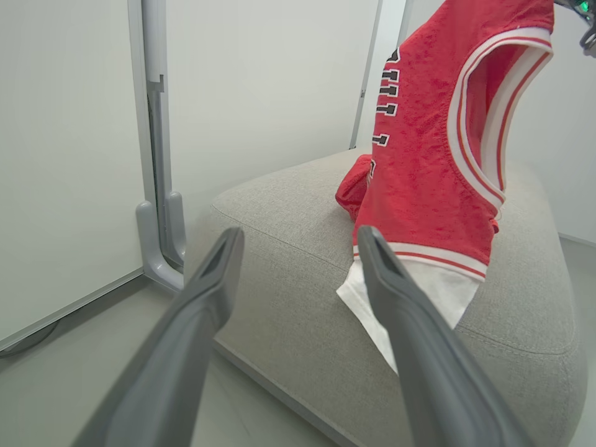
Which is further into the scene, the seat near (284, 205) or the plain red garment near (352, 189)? The more distant is the seat.
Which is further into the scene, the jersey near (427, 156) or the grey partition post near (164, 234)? The more distant is the grey partition post.
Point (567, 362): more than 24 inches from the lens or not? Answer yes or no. No.
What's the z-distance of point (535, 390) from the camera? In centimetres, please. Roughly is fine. It's 27 centimetres away.
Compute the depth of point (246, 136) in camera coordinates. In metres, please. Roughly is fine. The depth is 0.88 metres.
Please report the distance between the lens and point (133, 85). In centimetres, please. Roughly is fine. Somewhere near 57 centimetres.
